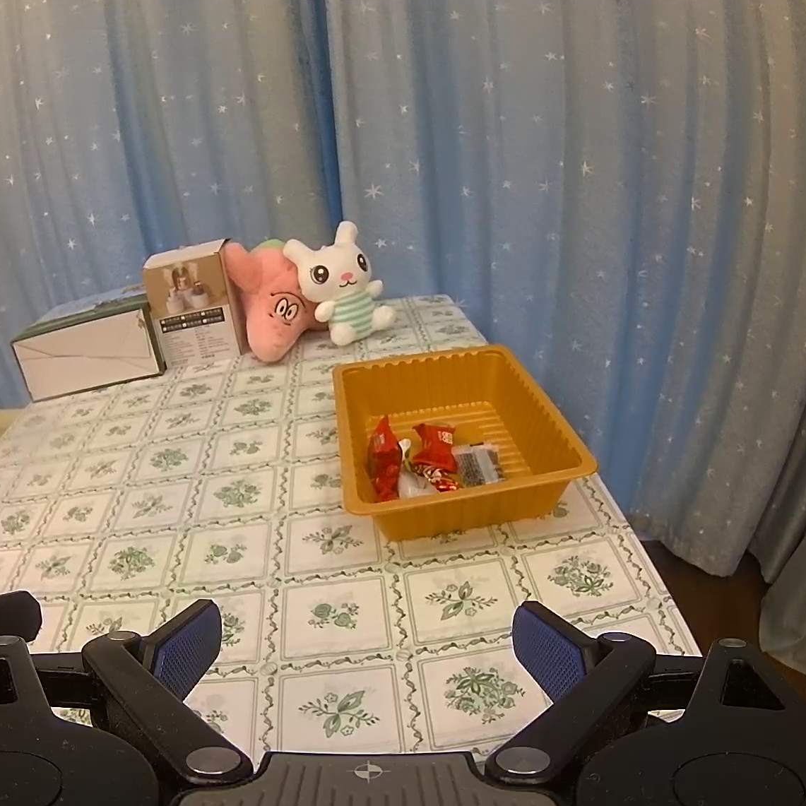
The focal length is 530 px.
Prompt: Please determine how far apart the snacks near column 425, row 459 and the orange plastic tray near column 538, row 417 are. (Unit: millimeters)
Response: 122 mm

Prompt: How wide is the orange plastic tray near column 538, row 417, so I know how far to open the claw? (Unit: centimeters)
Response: 21.3 cm

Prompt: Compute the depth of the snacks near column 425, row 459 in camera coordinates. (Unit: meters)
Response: 0.530 m

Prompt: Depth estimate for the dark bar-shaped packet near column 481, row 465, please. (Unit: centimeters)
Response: 49.9 cm

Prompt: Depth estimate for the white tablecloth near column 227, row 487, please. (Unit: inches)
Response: 21.9 in

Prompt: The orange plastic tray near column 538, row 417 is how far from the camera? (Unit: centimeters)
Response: 50.5 cm

